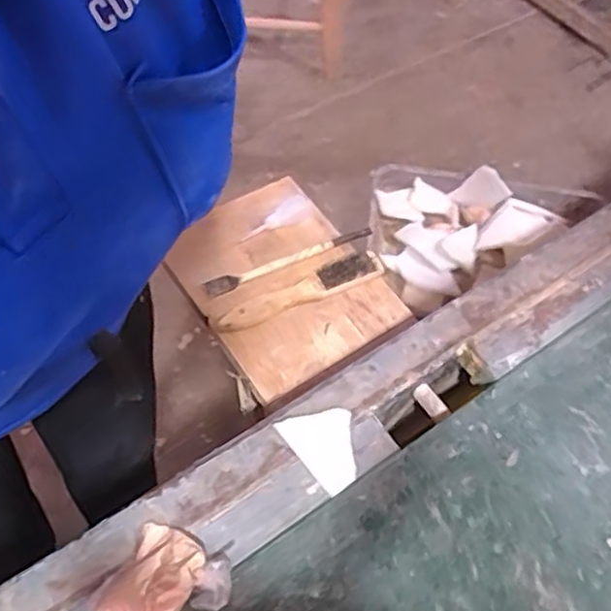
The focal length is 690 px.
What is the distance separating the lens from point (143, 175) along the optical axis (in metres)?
0.272

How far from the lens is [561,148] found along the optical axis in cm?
167.5

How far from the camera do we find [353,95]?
68.11 inches

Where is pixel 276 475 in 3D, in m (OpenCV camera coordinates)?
(-0.022, 0.131, 0.533)

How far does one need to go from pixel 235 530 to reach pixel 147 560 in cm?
6.6

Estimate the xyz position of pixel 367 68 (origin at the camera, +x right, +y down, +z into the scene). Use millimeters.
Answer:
(163, -626, 1811)

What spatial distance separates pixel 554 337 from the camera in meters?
0.618

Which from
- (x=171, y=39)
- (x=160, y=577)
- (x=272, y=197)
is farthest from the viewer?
(x=272, y=197)

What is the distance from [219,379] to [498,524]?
2.648 ft

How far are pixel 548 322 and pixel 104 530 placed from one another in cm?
41.4

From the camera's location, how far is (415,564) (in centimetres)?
49.8

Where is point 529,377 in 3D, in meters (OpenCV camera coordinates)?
(0.190, 0.061, 0.588)

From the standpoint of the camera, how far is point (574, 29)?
1816 mm

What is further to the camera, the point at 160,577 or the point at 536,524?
the point at 536,524

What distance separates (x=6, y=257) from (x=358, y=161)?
4.741 ft

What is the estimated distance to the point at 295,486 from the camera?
53.0cm

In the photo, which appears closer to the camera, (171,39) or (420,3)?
(171,39)

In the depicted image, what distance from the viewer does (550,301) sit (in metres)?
0.642

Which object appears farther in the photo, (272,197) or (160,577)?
(272,197)

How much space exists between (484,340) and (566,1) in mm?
1572

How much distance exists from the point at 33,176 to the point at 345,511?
35.6 cm

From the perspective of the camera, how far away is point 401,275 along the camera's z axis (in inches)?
39.88

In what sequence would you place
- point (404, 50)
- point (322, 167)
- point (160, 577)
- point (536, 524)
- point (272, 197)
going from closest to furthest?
point (160, 577) → point (536, 524) → point (272, 197) → point (322, 167) → point (404, 50)
